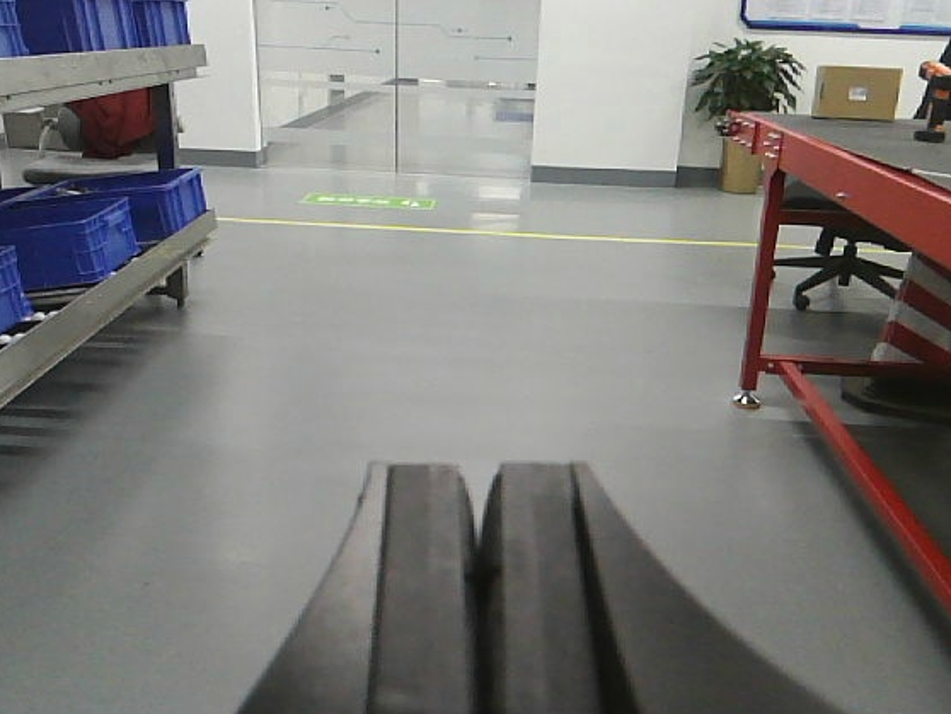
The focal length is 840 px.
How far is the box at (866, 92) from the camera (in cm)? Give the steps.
True size ≈ 23.2 cm
Edges: (816, 91), (897, 94)
Apparent size = √((897 − 816)² + (94 − 91)²) = 81 px
Distance = focal length × true size ÷ apparent size = 840 × 23.2 ÷ 81 = 240.6 cm
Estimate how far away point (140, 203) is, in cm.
248.1
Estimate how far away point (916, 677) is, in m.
1.382
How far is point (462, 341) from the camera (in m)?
2.757
